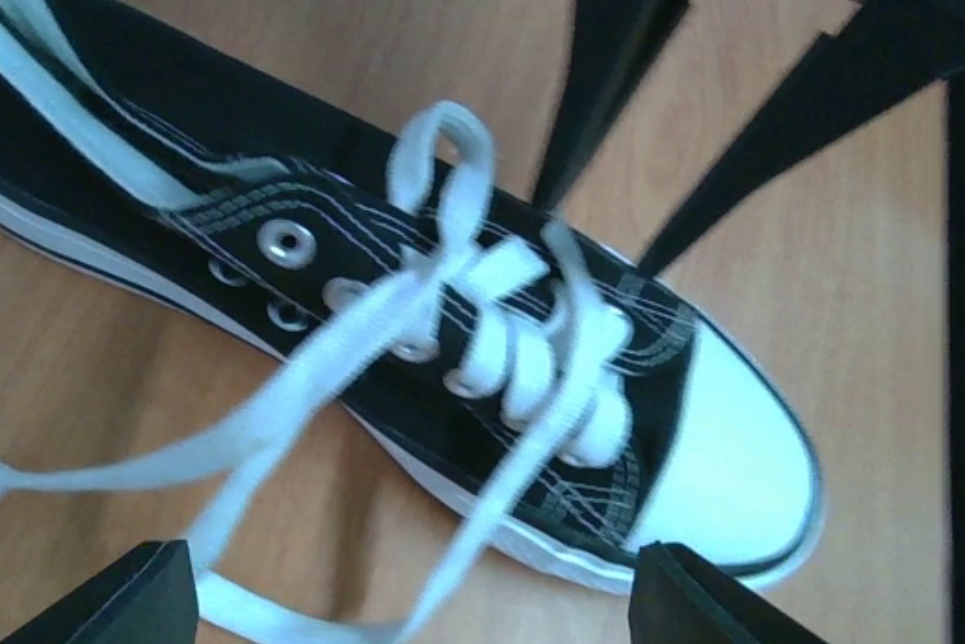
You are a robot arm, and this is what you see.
If the white toe cap seen at x=733, y=496 started tipping sideways toward the shoe, which side of the white toe cap seen at x=733, y=496, left or right as the camera sees it, would need a brace? Answer in JSON.
Answer: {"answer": "left"}
Asked which side of the white toe cap seen at x=733, y=496 the shoe is on, which answer would be a lie, left or right? Answer in JSON.
Answer: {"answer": "right"}
Cropping away the lower part of the picture bit by bit, which of the white toe cap seen at x=733, y=496 or the shoe is the last to remain? Answer in JSON.
Answer: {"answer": "the shoe"}
